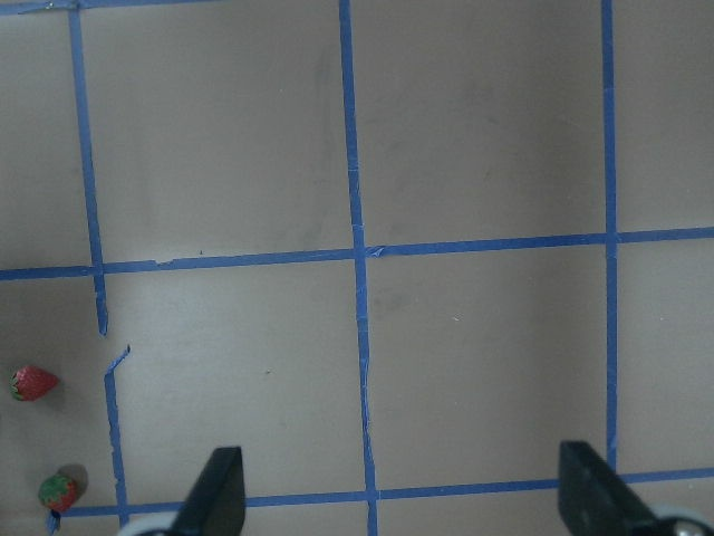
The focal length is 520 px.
Please tell me the depth of the spot at x=66, y=20 as seen from the camera. A rough figure will do. Around 46 centimetres.
What's the camera depth reading for the spot at x=364, y=104? A rough figure will do. It's 47 centimetres away.
What is the direct line distance between the spot at x=66, y=20 and the spot at x=531, y=379? A rough figure will do. They're about 54 centimetres apart.
I want to know how far the spot at x=647, y=125 is from the spot at x=196, y=228. A rough figure will do. 42 centimetres or so.
How far is the spot at x=196, y=228 from me, looking through this camera? A rough figure will do. The spot at x=196, y=228 sits about 48 centimetres away.
Along the viewing direction, how far away is the spot at x=122, y=478? A rough figure will do. 50 centimetres from the camera.
